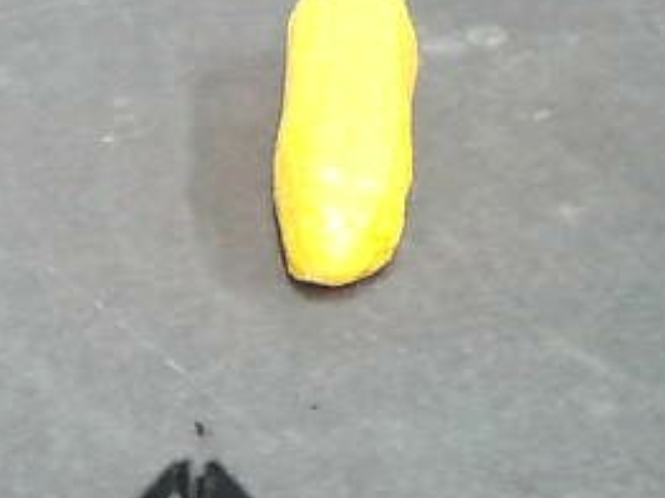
nearest pick (pixel (213, 294), pixel (519, 479)): pixel (519, 479)
farther one between pixel (438, 473) and pixel (375, 256): pixel (375, 256)
pixel (294, 233) depth: 30.1 cm
nearer of pixel (150, 413) and pixel (312, 64): pixel (150, 413)
pixel (438, 473) / pixel (294, 233) distance: 7.7 cm
